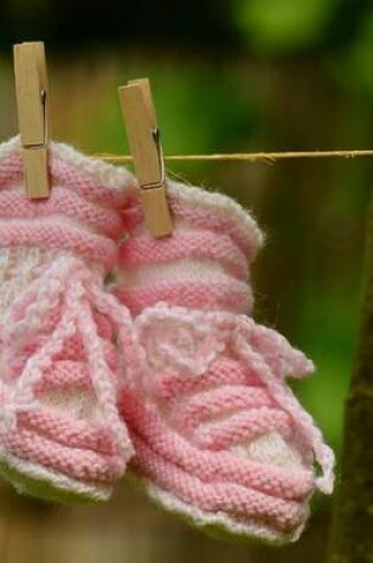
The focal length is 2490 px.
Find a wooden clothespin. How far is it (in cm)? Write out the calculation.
Pixel: (147, 154)
Opposite edges: (134, 81), (161, 236)
Apparent span = sqrt((161 - 134)**2 + (236 - 81)**2) = 157 px
Actual span ~ 5.0 cm
Depth = focal length * actual span / apparent span = 2490 * 5.0 / 157 = 79.3 cm
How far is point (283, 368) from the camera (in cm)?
80.1
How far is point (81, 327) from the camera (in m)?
0.775
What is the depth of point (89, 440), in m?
0.763
